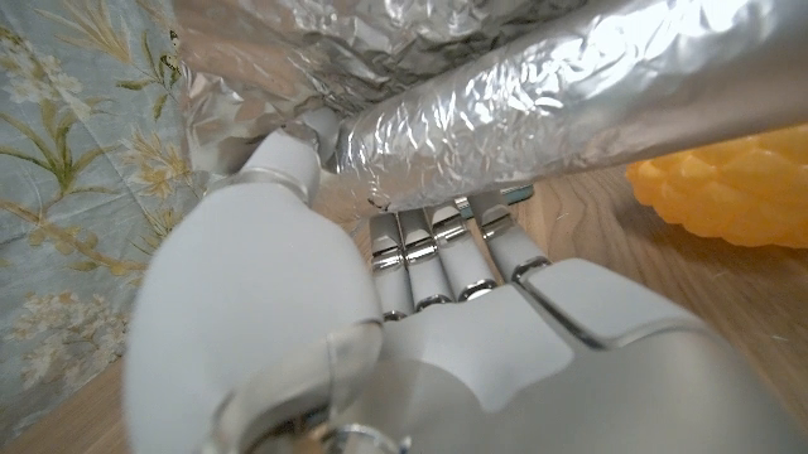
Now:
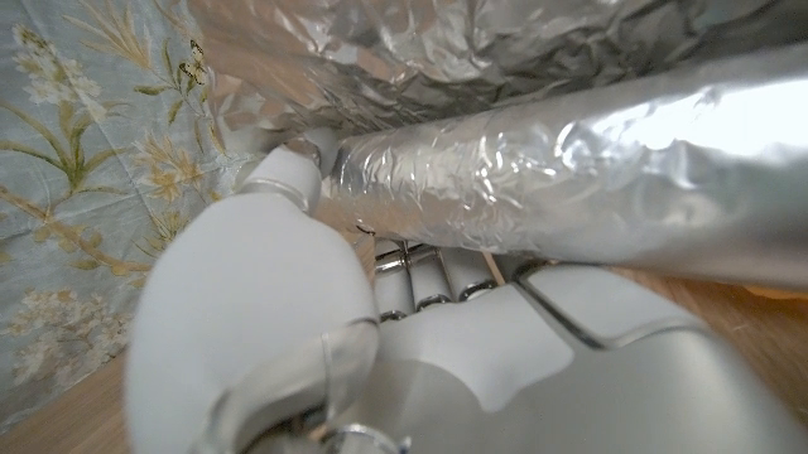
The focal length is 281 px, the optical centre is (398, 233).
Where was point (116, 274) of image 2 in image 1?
[116, 274]
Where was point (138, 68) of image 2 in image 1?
[118, 62]
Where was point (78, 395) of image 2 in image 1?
[90, 394]
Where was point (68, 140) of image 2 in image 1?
[54, 140]
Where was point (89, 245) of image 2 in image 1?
[85, 246]
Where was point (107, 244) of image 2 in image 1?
[104, 244]
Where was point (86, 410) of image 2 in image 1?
[101, 406]
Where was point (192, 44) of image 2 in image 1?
[171, 35]
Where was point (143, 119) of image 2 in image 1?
[128, 115]
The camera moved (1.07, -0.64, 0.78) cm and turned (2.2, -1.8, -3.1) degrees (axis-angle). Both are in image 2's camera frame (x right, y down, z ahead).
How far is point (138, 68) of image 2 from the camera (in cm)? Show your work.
Match in image 1: (118, 62)
Lens distortion: small, but non-square pixels can throw off triangulation
Estimated depth ≈ 44.4 cm
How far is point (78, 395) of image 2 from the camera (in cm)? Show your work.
Match in image 1: (90, 394)
Lens distortion: small, but non-square pixels can throw off triangulation
Estimated depth ≈ 31.3 cm
